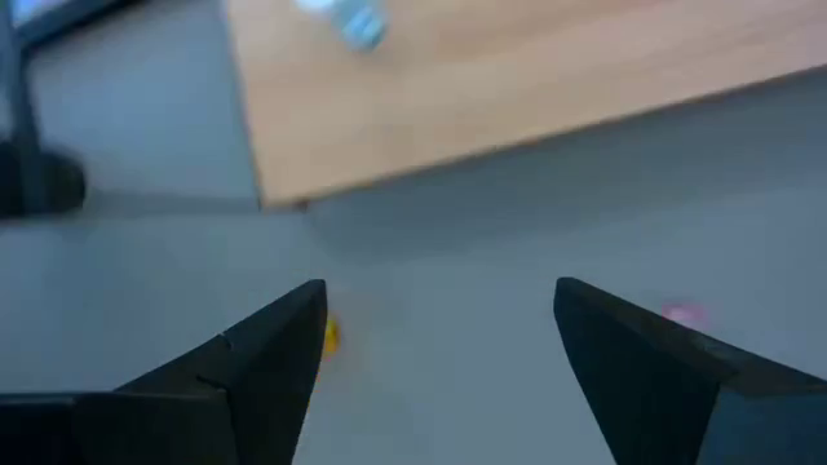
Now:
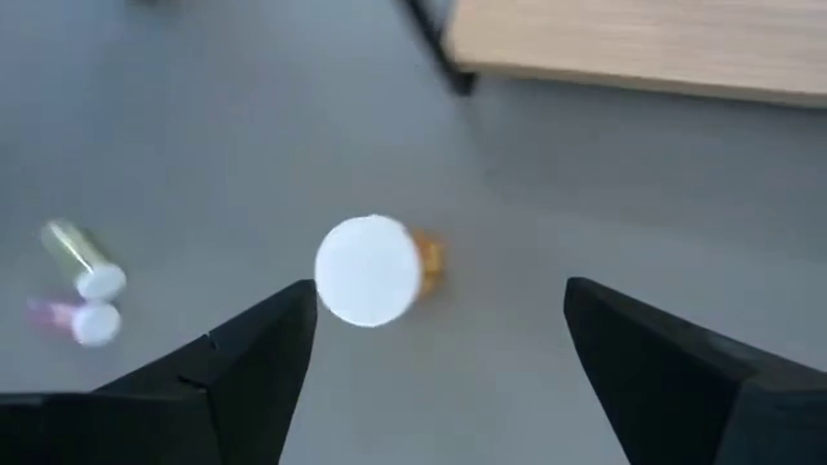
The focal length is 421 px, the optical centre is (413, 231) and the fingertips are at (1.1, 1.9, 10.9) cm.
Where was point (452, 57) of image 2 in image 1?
[267, 200]
